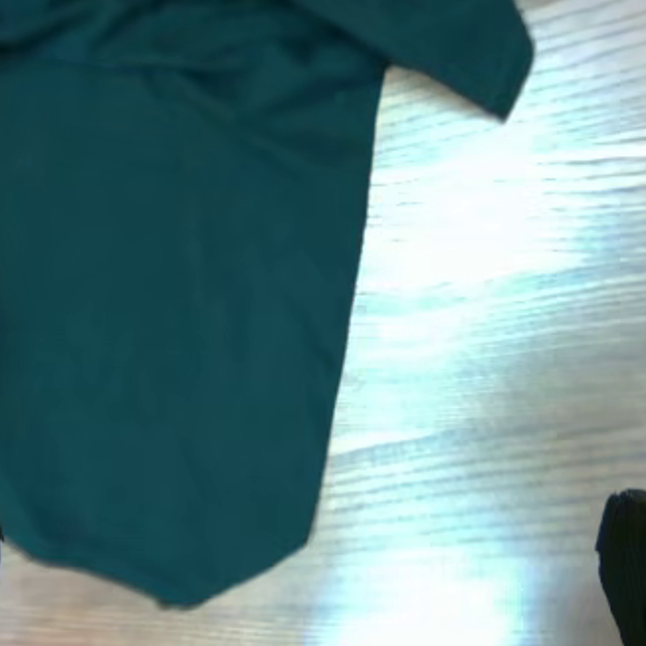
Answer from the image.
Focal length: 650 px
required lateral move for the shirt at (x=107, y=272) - Left.
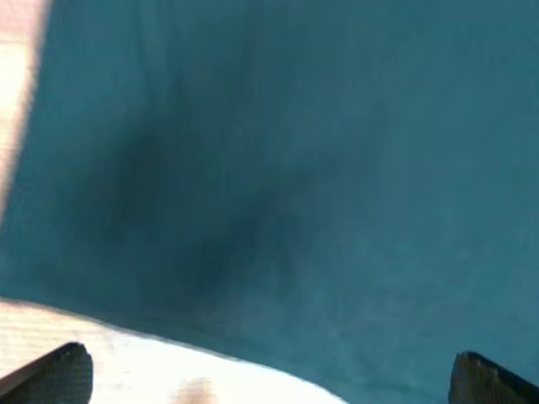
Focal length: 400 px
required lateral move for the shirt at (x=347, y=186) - Right.
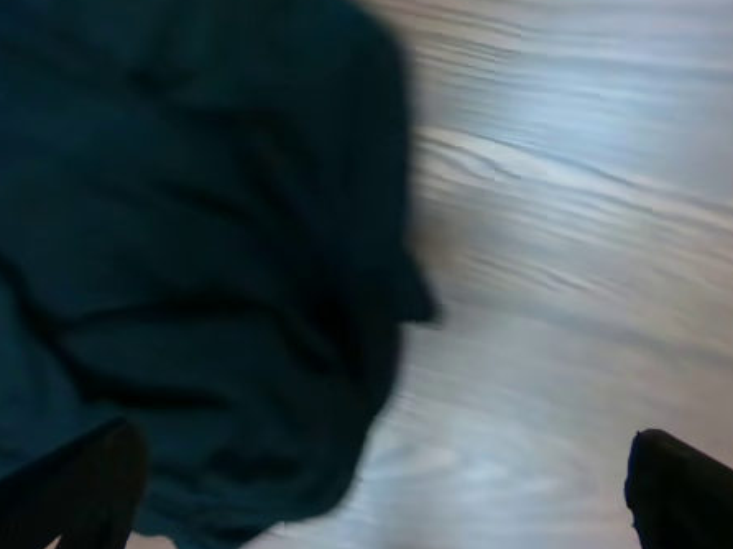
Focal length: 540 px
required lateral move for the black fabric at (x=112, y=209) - Left.
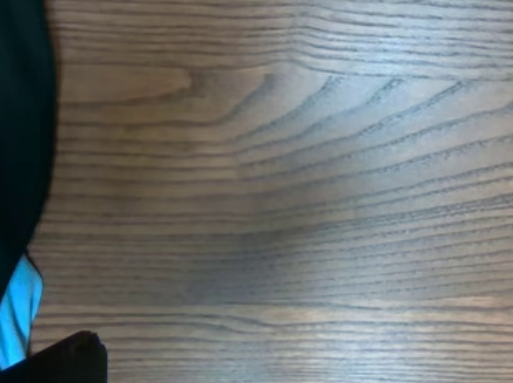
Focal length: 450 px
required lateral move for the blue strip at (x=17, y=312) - Left.
